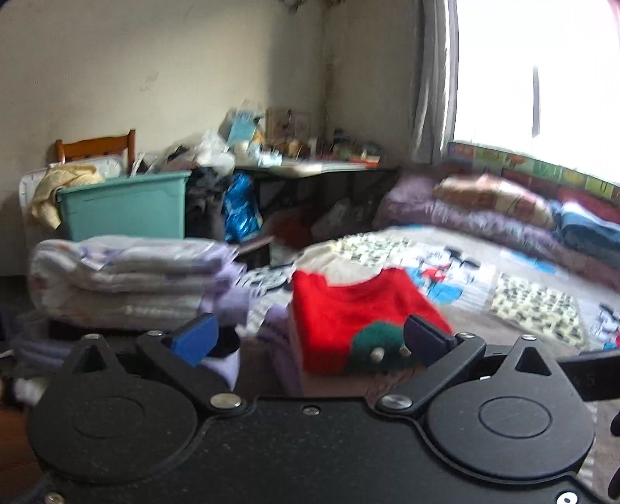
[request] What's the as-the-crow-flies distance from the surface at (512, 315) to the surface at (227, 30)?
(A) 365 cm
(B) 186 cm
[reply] (B)
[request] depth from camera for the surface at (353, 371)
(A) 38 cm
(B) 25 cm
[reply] (B)
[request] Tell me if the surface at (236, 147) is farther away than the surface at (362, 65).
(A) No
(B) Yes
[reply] (A)
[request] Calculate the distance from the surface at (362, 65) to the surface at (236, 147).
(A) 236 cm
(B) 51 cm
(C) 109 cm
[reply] (C)
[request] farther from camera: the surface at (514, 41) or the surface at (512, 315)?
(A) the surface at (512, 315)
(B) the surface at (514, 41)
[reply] (B)
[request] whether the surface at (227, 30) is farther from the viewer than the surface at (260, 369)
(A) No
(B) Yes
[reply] (B)
